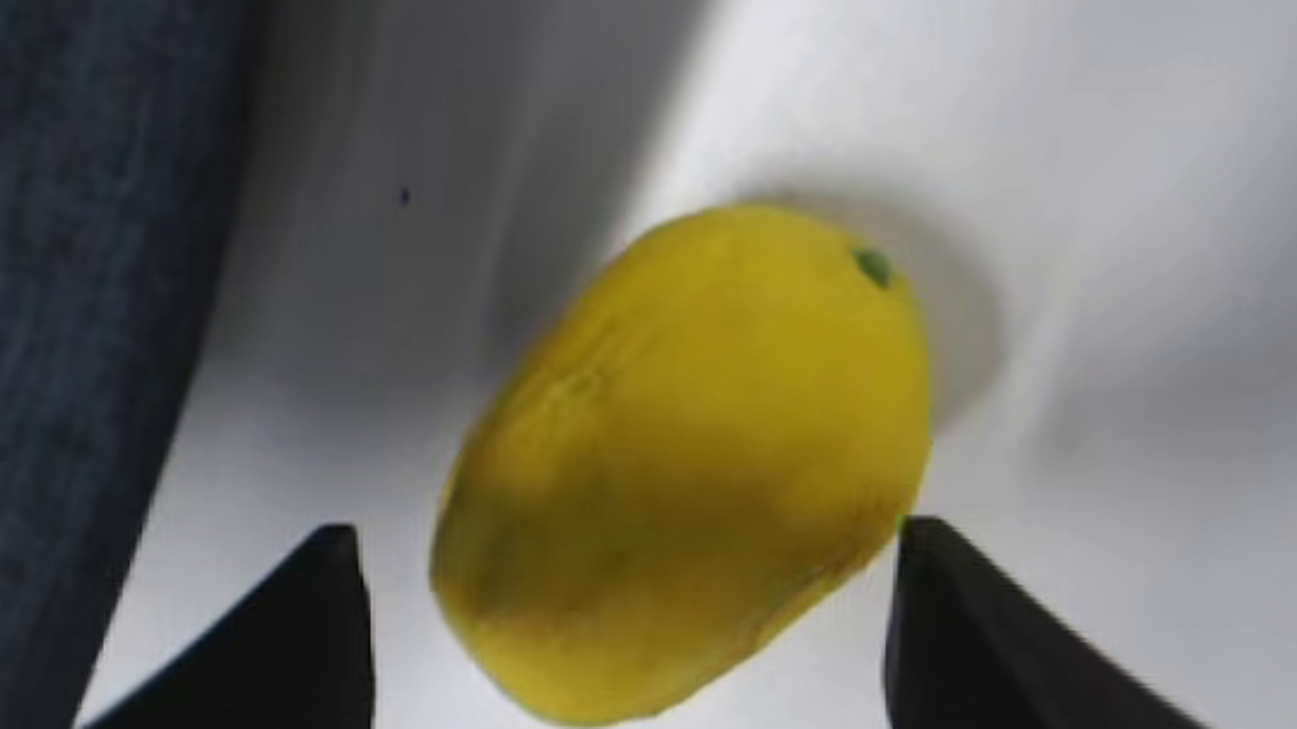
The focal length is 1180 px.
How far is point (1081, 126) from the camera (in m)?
0.14
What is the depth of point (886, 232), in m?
0.15
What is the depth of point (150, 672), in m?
0.22
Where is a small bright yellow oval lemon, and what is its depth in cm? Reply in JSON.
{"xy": [699, 458], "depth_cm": 12.0}
